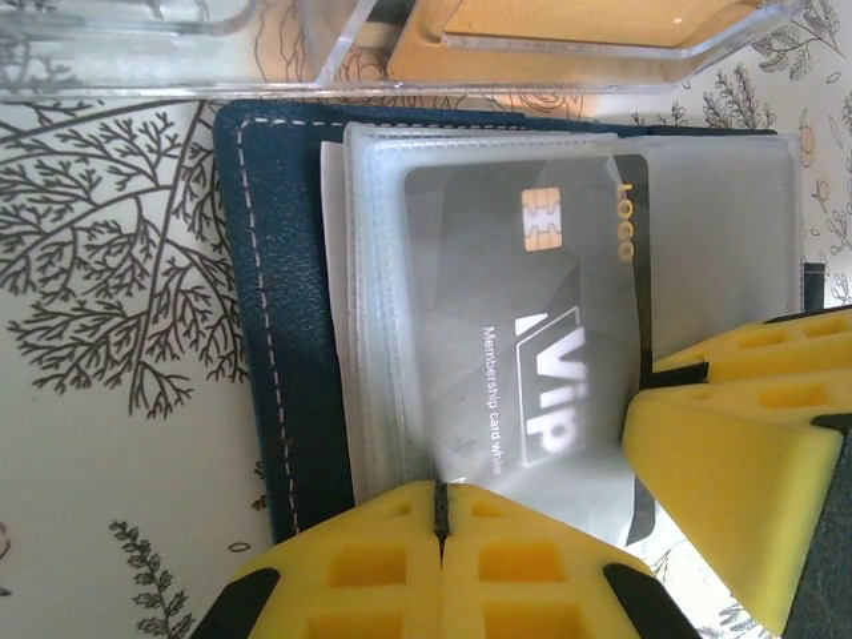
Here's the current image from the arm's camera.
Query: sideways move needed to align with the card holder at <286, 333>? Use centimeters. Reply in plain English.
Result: In the left-right direction, the card holder at <286, 333> is displaced from the claw by 2.4 centimeters to the left.
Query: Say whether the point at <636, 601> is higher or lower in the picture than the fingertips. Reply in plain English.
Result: The point at <636, 601> is lower in the picture.
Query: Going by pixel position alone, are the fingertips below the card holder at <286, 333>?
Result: Yes.
